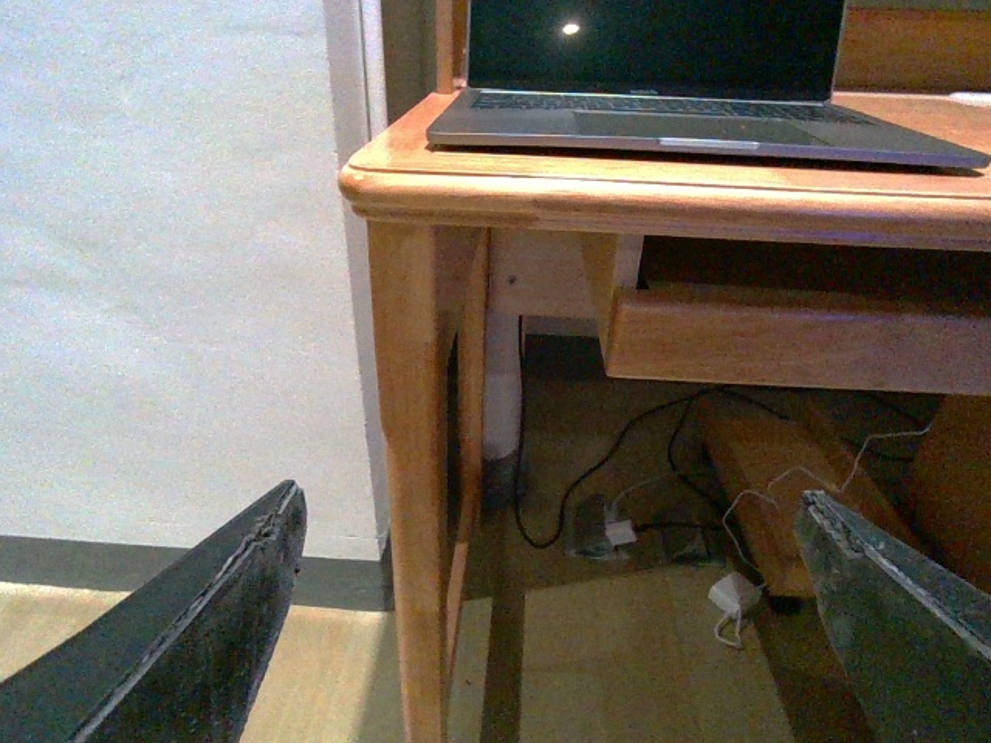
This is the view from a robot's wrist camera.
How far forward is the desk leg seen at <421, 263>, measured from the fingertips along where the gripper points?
Moving straight along its axis, the tool tip reaches the level of the desk leg seen at <421, 263> after 242 mm.
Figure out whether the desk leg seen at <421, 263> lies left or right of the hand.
The desk leg seen at <421, 263> is positioned to the gripper's left.
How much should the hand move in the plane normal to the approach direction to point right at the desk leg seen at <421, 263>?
To center the desk leg seen at <421, 263> on the tool axis, the gripper moves 48 mm to the left and 43 mm down.
